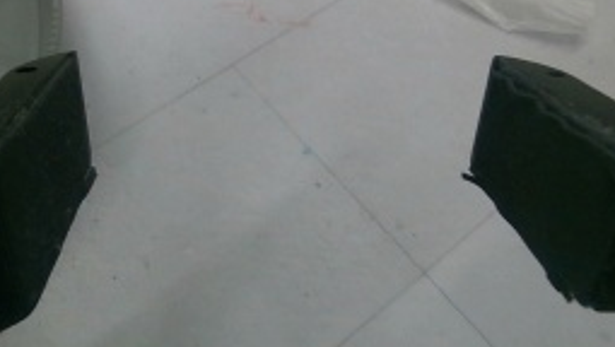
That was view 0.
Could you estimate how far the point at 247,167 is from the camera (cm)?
approximately 16.6 centimetres
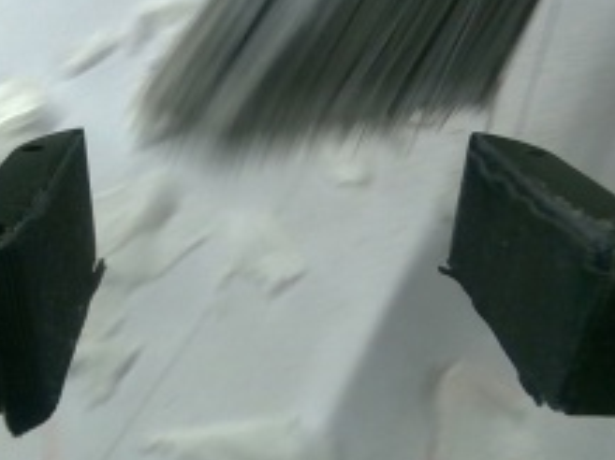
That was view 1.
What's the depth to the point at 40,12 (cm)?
approximately 32.5 centimetres
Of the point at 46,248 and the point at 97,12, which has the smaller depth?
the point at 46,248
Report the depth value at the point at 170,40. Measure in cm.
approximately 30.6 centimetres
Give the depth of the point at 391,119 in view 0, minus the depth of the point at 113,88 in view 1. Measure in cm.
-11.5 centimetres
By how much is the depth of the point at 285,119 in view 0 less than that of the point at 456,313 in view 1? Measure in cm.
5.3 centimetres
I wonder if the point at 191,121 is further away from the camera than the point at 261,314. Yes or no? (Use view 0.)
yes
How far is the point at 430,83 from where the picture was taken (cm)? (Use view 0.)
approximately 18.4 centimetres
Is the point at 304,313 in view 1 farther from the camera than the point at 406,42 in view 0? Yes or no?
yes
